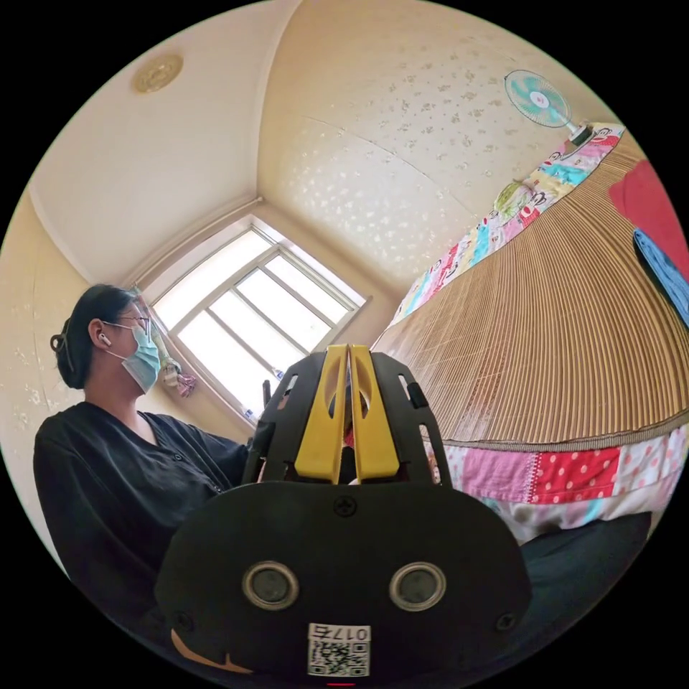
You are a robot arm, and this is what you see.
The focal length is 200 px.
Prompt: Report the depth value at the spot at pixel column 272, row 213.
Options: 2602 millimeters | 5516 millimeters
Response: 2602 millimeters

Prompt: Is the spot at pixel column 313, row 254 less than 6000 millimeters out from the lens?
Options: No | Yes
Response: Yes

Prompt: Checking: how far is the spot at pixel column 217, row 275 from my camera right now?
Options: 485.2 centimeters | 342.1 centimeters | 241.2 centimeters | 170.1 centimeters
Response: 241.2 centimeters

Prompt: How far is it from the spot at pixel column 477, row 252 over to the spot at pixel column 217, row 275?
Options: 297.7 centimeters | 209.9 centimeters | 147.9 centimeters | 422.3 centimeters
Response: 297.7 centimeters

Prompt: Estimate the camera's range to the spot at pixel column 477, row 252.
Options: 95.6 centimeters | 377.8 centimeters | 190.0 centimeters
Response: 95.6 centimeters

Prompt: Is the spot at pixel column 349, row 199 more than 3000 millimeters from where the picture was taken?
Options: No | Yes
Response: No

